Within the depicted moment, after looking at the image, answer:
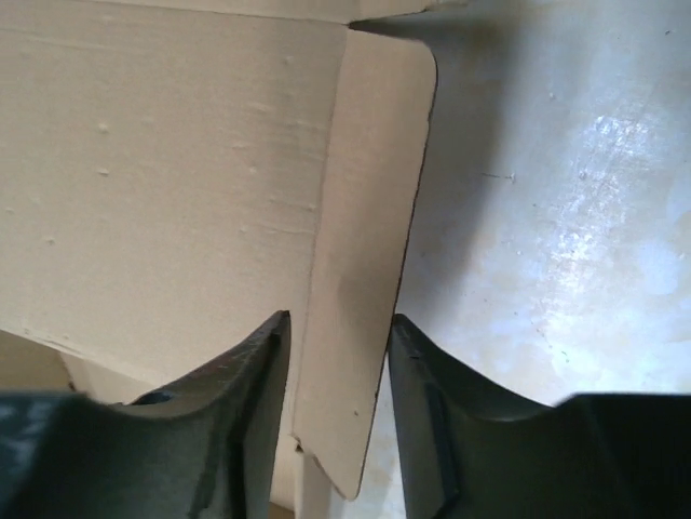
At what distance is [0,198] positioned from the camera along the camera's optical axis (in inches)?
8.86

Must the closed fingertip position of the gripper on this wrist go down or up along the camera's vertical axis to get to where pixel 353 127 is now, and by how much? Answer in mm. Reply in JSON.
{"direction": "up", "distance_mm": 70}

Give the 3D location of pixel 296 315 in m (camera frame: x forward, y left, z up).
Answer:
(0.192, 0.022, -0.024)

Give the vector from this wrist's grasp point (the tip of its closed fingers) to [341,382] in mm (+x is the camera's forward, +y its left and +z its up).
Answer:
(27, -2, -29)

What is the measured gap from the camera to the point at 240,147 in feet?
0.581

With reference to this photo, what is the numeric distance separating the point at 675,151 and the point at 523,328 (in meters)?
0.094

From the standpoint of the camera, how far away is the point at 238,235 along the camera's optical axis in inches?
7.45

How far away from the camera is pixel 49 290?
0.234 metres

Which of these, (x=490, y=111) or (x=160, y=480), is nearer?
(x=160, y=480)

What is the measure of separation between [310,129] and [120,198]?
10.3 cm

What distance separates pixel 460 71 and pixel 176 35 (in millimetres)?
115

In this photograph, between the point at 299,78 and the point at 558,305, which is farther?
the point at 558,305

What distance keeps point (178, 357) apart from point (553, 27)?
0.716ft

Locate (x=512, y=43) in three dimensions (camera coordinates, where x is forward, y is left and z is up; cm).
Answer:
(14.9, -5.9, 7.8)

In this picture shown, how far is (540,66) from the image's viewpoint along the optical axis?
149 mm

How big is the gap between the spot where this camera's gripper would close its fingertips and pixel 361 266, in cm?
2.5

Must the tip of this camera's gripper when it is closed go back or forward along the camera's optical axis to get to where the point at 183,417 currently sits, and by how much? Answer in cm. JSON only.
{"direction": "back", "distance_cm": 9.9}

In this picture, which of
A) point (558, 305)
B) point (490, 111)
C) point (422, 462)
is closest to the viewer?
point (422, 462)

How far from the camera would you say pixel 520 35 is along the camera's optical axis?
147 mm

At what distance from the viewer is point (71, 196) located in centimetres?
21.0

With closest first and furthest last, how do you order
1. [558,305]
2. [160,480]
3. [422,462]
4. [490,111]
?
[160,480] → [422,462] → [490,111] → [558,305]

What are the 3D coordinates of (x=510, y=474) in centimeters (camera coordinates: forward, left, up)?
(4.7, -1.8, -2.4)

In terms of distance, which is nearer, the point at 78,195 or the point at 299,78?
the point at 299,78

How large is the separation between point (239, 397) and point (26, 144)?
0.689ft

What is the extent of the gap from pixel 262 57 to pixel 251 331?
119mm

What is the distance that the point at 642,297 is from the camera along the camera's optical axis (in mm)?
174

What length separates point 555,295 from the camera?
0.187 m
